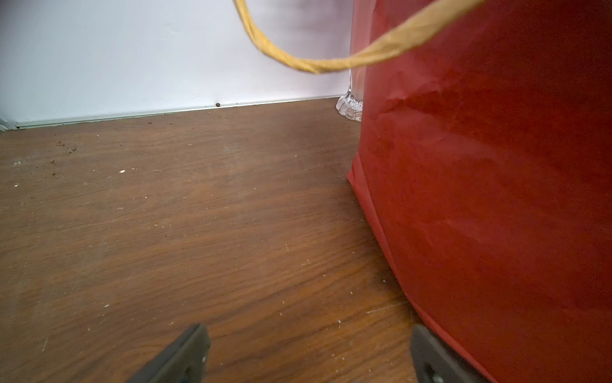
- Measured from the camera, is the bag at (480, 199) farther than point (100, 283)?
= No
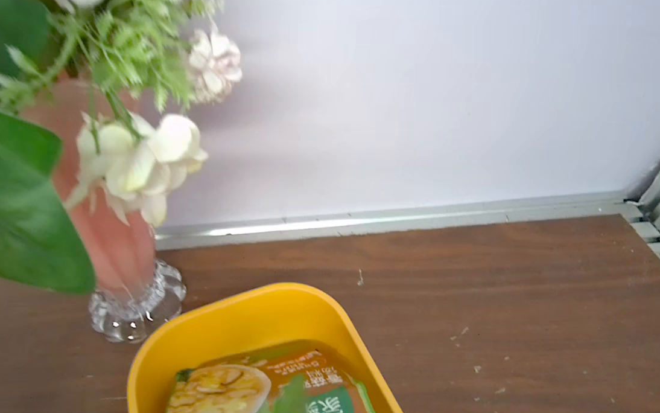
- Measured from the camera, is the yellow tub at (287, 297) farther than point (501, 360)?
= No
